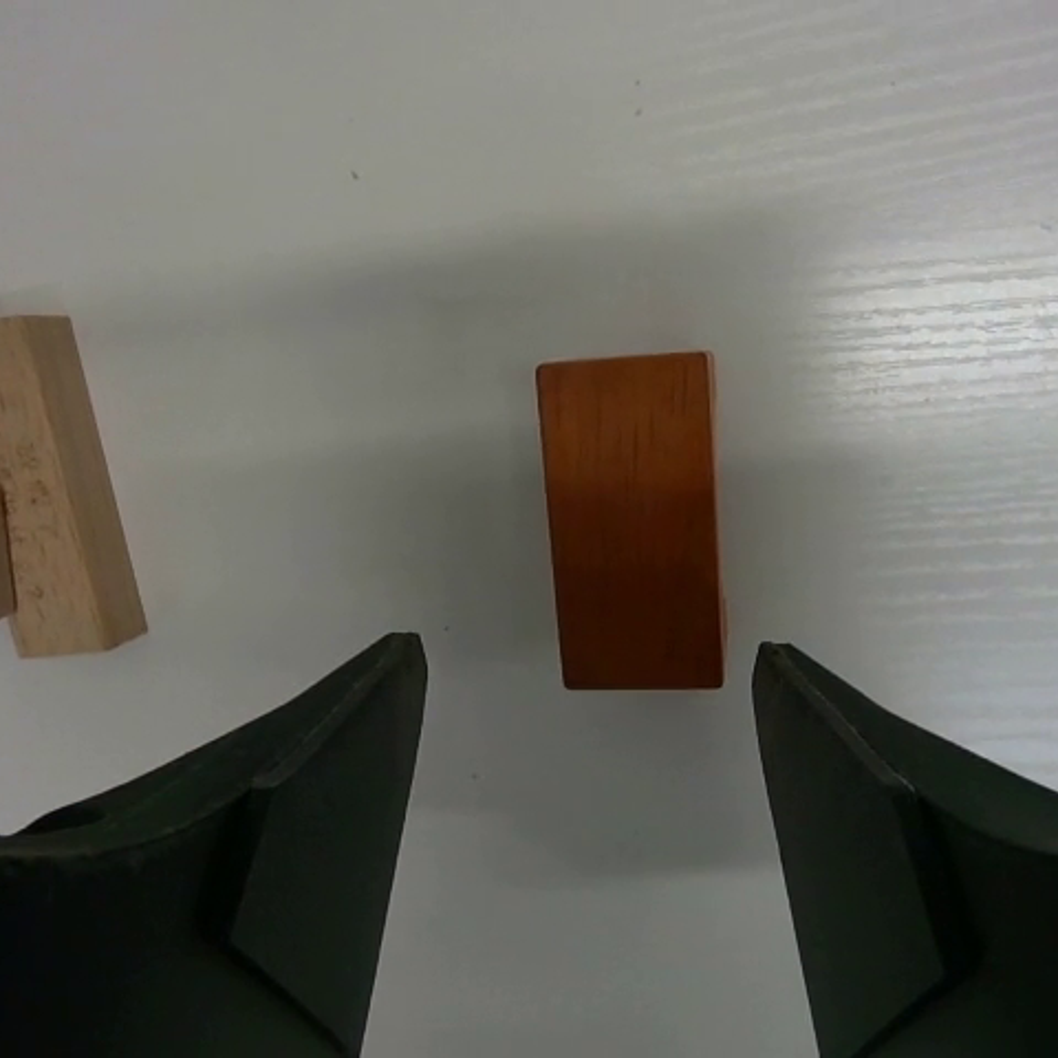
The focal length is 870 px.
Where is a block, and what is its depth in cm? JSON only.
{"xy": [629, 424], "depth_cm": 14.5}
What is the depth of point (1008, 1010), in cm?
6.3
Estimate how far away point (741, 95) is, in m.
0.16
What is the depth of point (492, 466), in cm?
18.2
